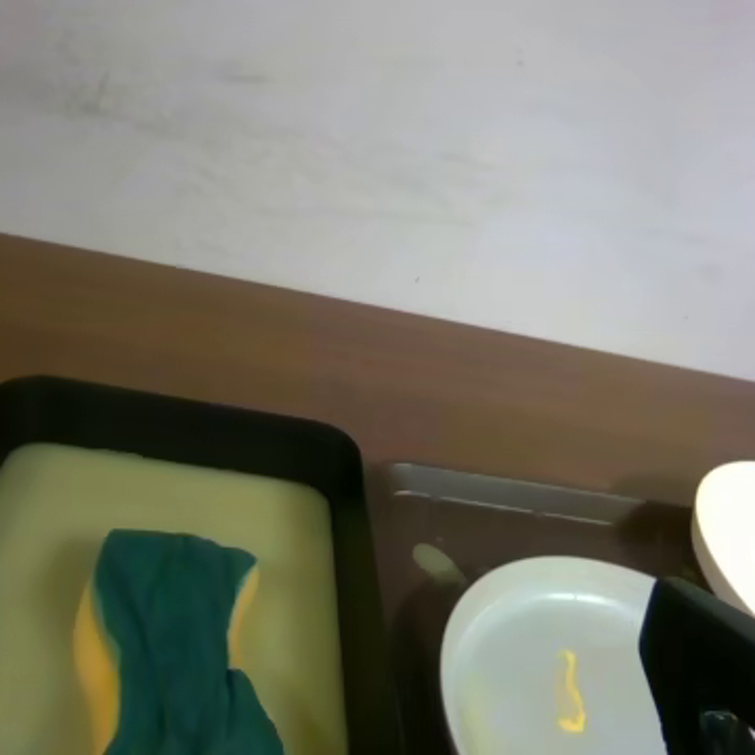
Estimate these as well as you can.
1. Distance, please: fingertips to the small tray located at (451,516). Measure in centimetres. Reply in plain English.
The distance from the fingertips to the small tray located at (451,516) is 31.4cm.
